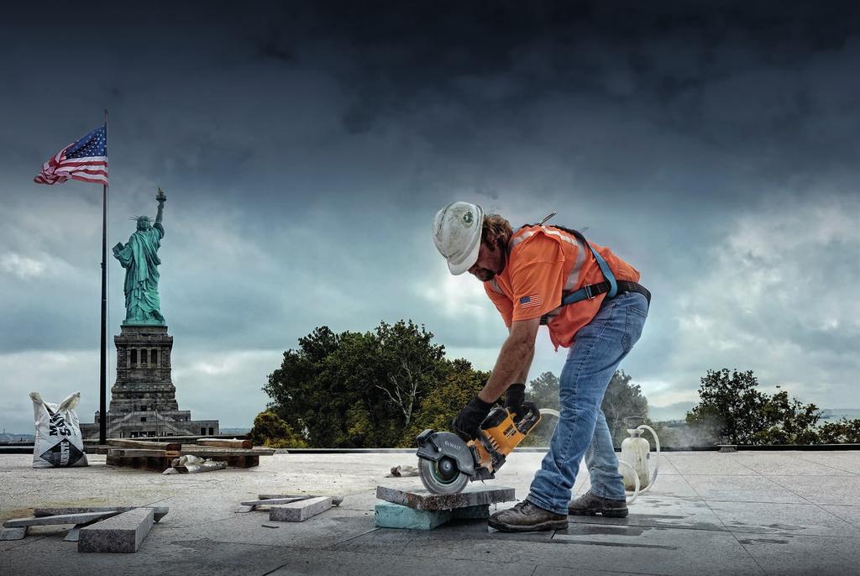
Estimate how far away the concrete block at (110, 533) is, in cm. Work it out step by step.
Edge pixels: (79, 530), (151, 530)
Physical size ~ 32.5 cm
Size in pixels = 151 - 79 = 72 px
Focal length ~ 660 px
Depth = focal length * physical size / size in pixels = 660 * 32.5 / 72 = 297.9 cm
